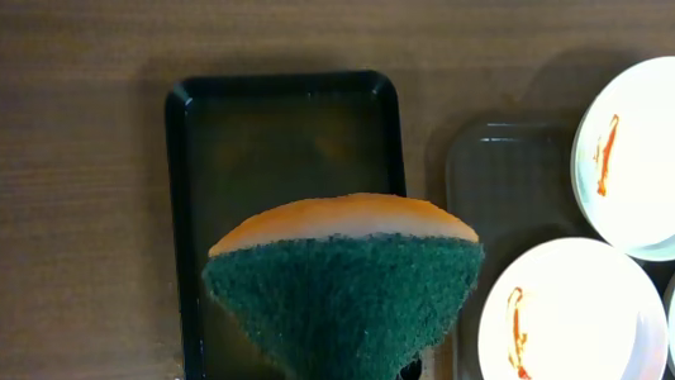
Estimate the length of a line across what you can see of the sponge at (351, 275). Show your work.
True size ≈ 3.7 cm
Opposite edges: (286, 204), (422, 351)
Size in pixels = √((422 - 286)² + (351 - 204)²) = 200 px
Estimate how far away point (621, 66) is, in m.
0.418
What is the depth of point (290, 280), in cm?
7.0
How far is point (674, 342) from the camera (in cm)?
39.7
